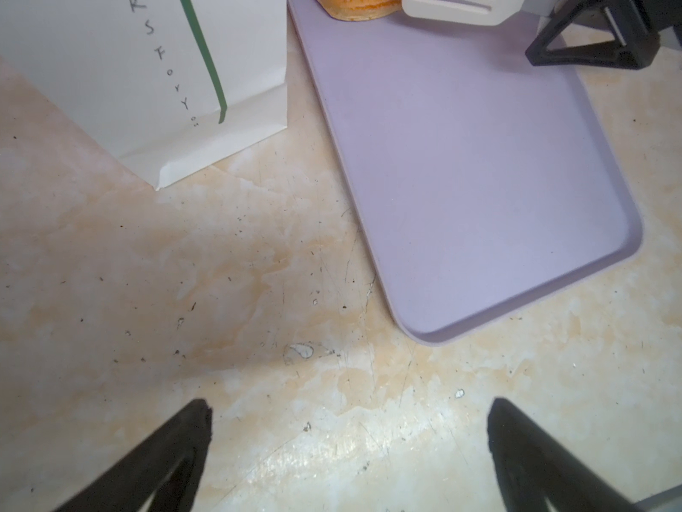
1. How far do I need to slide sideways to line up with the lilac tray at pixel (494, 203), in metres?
0.132 metres right
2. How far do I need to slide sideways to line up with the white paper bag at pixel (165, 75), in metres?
0.085 metres left
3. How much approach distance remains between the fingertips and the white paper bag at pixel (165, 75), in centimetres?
9.5 centimetres
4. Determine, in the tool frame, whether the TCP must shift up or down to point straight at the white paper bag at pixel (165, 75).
up
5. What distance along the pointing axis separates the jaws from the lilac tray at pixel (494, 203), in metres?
0.183 metres
